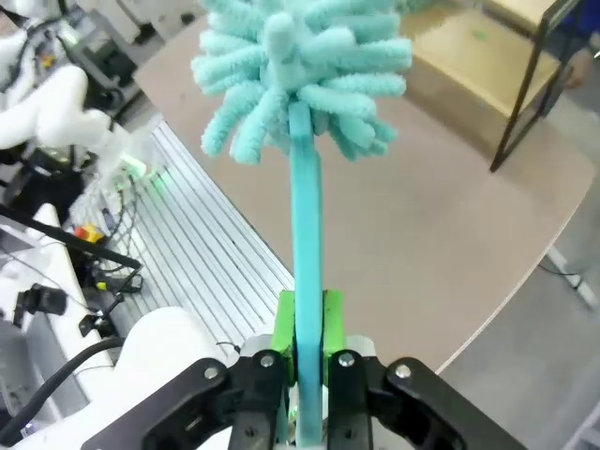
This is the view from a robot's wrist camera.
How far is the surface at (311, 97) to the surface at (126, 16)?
It comes to 3589 millimeters.
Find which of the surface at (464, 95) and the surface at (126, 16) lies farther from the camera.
That would be the surface at (126, 16).
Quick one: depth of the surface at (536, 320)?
1150 millimeters, roughly.
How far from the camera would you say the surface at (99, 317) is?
I'd say 763 millimeters.
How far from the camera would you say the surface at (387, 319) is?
Looks like 541 millimeters.
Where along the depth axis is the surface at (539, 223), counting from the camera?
The surface at (539, 223) sits about 504 millimeters away.
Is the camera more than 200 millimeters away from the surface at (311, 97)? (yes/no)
no
